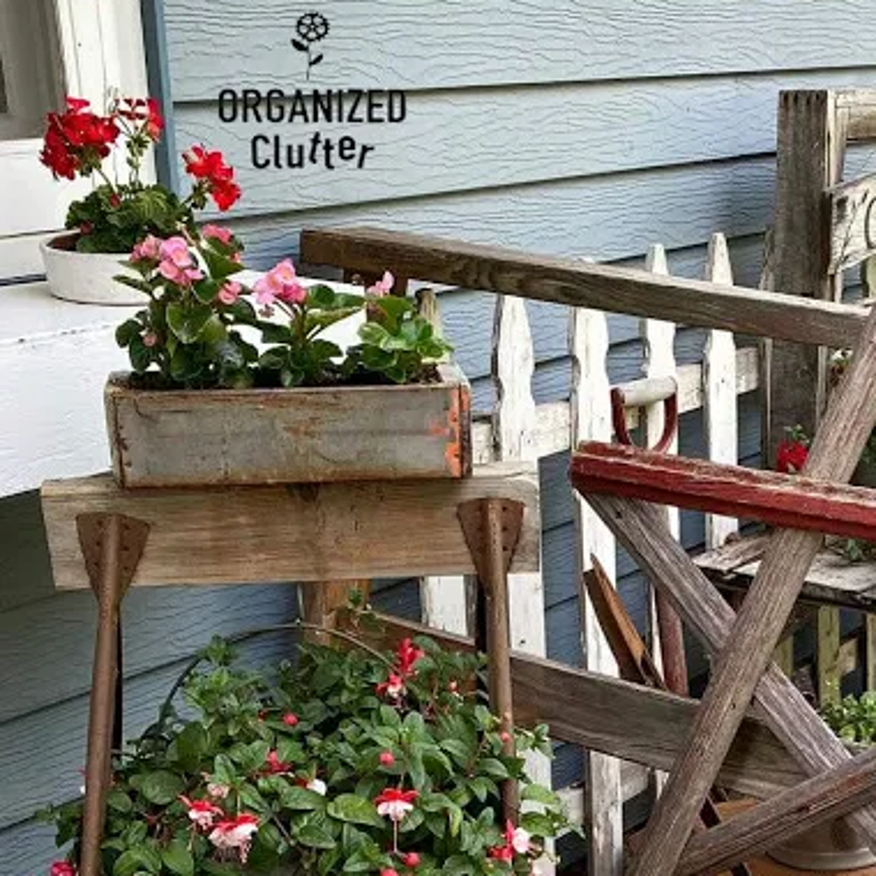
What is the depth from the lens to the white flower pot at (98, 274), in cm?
227.5
